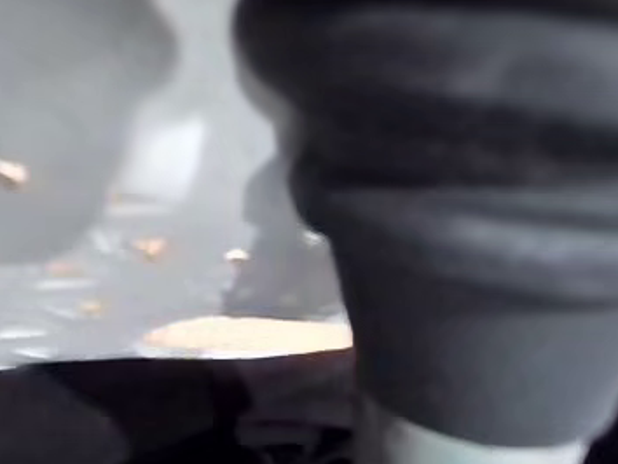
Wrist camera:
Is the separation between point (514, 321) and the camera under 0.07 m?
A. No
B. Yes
B.
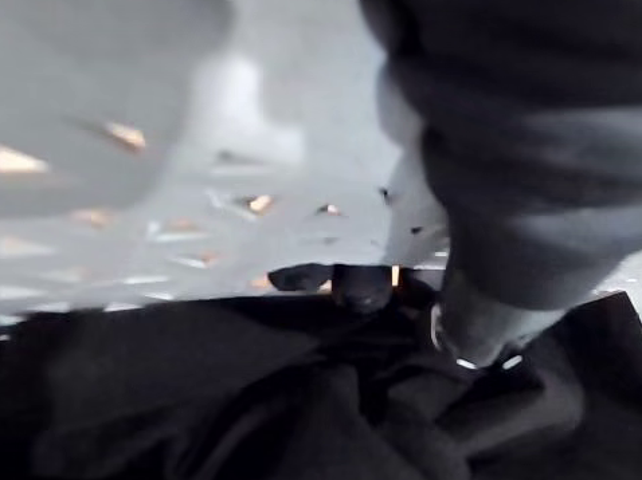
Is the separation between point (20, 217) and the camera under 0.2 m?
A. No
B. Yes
B.
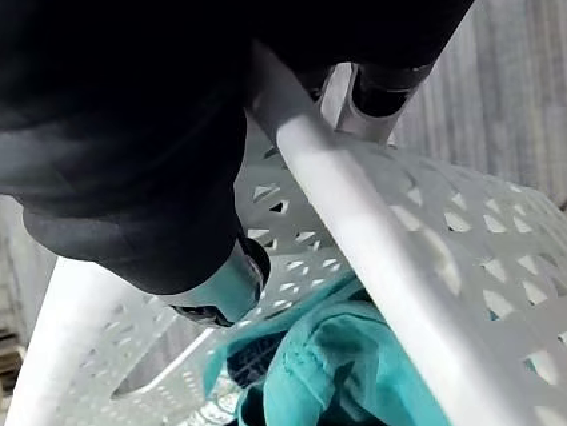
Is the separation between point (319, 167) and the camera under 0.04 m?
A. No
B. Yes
A.
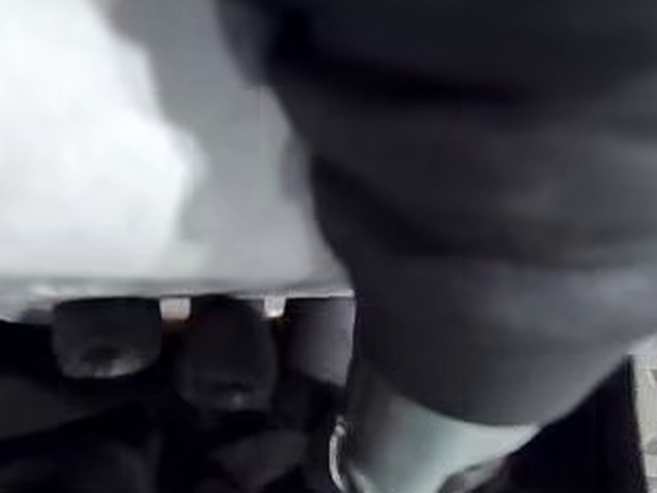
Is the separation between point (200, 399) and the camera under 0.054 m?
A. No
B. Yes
A.
